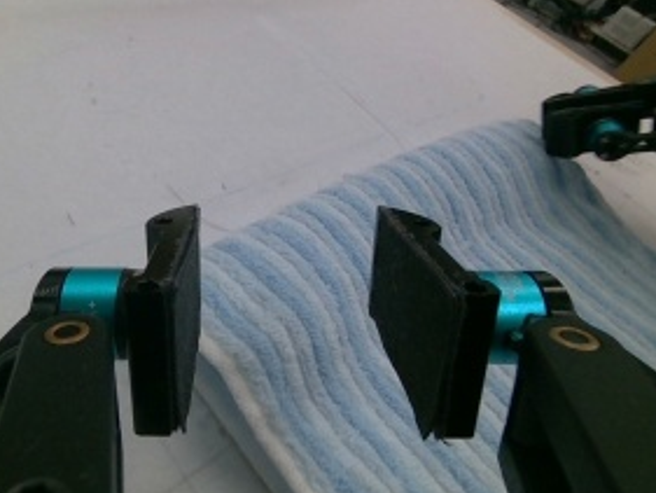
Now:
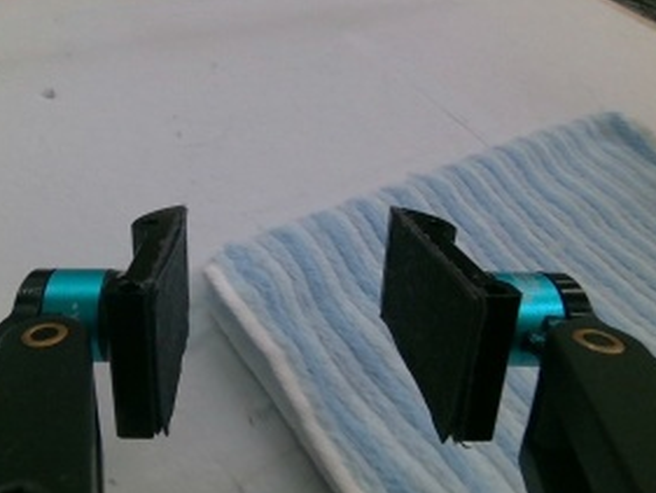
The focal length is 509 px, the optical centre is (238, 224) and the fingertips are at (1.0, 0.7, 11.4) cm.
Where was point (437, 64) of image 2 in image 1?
[344, 52]
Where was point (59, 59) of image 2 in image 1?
out of view
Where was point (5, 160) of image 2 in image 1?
out of view
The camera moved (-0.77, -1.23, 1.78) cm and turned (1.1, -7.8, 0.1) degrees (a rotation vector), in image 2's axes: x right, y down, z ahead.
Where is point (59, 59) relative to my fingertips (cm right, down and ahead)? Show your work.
Match in image 1: out of view, so can't triangulate
Depth by eye ≈ 23.8 cm
Right of the camera = (x − centre x) × depth / focal length = (59 − 238) × 23.8 / 509 = -8.4 cm
Down from the camera = (y − centre y) × depth / focal length = (59 − 224) × 23.8 / 509 = -7.7 cm
From the fingertips = (right, down, depth) − fingertips = (-8.4, -7.7, 23.8) − (1.0, 0.7, 11.4) = (-9.4, -8.4, 12.4) cm
Between the fingers? no
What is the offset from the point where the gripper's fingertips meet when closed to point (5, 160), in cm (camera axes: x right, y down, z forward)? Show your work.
Match in image 1: out of view, so can't triangulate
Depth by eye ≈ 18.8 cm
Right of the camera = (x − centre x) × depth / focal length = (5 − 238) × 18.8 / 509 = -8.6 cm
Down from the camera = (y − centre y) × depth / focal length = (160 − 224) × 18.8 / 509 = -2.4 cm
From the fingertips = (right, down, depth) − fingertips = (-8.6, -2.4, 18.8) − (1.0, 0.7, 11.4) = (-9.6, -3.1, 7.4) cm
Between the fingers? no
